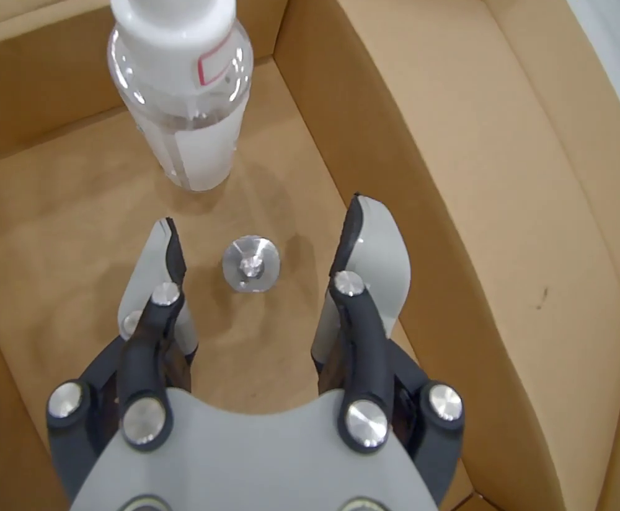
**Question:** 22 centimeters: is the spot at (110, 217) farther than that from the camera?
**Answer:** No

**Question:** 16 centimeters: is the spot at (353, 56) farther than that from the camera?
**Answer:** No

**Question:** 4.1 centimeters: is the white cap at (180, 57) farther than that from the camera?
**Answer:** Yes

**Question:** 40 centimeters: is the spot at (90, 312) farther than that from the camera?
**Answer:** No

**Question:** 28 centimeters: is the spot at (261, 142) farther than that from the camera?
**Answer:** No

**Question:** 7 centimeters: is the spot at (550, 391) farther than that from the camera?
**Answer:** Yes

